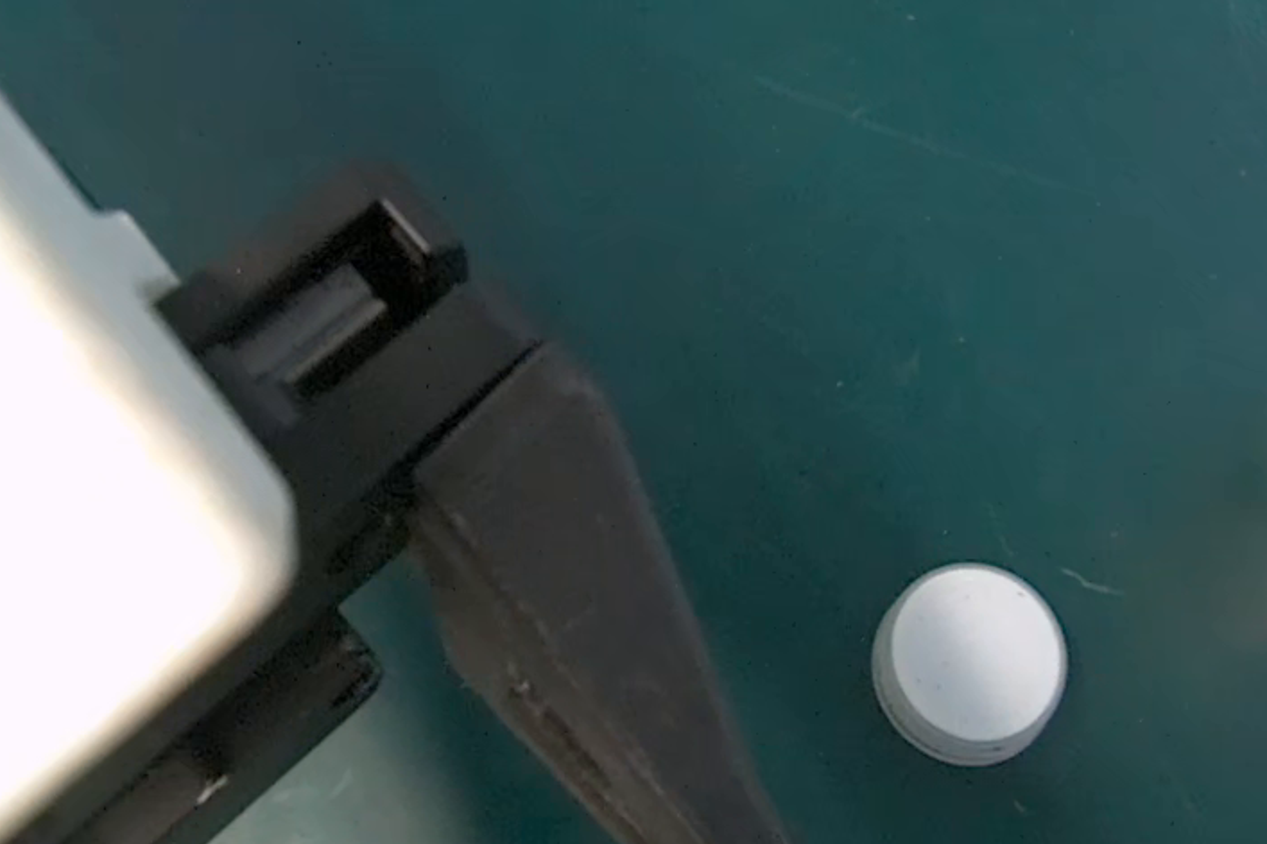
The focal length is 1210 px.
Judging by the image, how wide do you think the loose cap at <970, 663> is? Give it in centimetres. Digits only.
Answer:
4.3
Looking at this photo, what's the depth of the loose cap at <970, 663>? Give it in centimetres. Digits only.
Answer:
26.6
